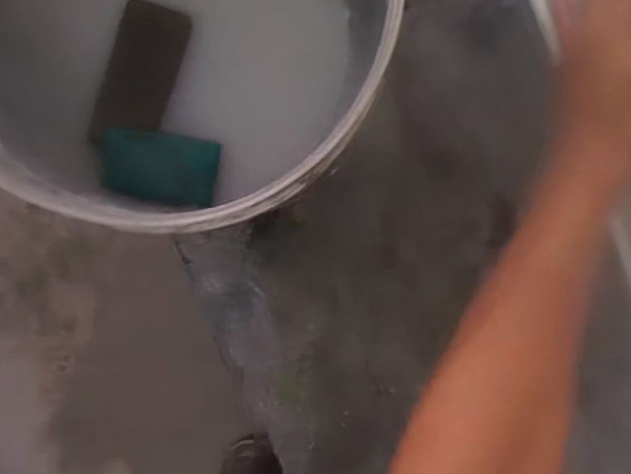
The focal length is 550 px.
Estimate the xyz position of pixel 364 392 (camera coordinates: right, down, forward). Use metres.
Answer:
(0.056, 0.179, 0.636)

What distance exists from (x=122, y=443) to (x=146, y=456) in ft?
0.175

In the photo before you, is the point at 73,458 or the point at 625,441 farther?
the point at 625,441

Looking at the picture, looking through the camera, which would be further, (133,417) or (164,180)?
(133,417)

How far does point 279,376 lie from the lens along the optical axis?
2.031 ft

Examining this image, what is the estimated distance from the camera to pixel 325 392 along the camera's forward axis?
629 mm

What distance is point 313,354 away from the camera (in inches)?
24.59

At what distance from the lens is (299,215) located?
625 millimetres

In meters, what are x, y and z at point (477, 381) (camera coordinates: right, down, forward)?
(0.083, 0.074, 0.285)

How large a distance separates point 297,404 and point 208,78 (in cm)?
37.5

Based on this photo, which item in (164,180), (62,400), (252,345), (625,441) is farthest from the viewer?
(625,441)

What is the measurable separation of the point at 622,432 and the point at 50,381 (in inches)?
44.63

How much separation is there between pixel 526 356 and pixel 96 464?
3.119 ft

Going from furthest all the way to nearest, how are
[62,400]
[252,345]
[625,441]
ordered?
[625,441]
[62,400]
[252,345]

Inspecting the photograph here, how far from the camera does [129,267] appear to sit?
1.051 meters

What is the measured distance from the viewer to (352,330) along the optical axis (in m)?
0.635

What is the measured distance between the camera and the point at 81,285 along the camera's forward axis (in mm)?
1003

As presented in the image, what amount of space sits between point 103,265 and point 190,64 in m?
0.695

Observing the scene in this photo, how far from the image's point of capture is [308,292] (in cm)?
62.3

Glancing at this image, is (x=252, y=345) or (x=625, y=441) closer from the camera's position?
(x=252, y=345)

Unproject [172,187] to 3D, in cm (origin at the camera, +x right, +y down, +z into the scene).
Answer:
(-11.7, -4.0, 44.4)

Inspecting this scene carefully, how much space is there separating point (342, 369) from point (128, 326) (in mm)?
575

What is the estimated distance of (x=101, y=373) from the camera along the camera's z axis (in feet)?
3.308
